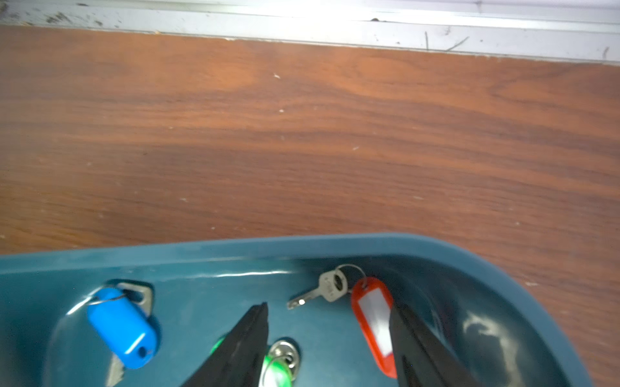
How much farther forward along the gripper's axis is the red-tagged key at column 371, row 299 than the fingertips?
1.7 cm
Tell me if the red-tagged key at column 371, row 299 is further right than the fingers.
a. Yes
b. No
a
